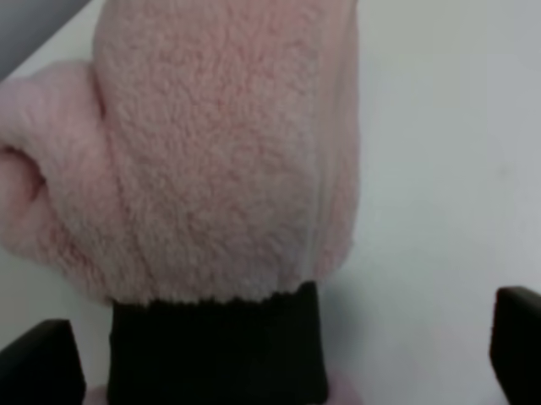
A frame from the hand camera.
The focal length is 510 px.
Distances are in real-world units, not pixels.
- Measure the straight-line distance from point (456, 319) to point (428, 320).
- Approximately 0.8 centimeters.
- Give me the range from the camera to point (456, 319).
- Approximately 16.0 centimeters.
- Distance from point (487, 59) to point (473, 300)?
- Approximately 8.0 centimeters.
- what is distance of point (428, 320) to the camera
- Approximately 16.0 centimeters.
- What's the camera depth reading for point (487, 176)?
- Approximately 16.7 centimeters.
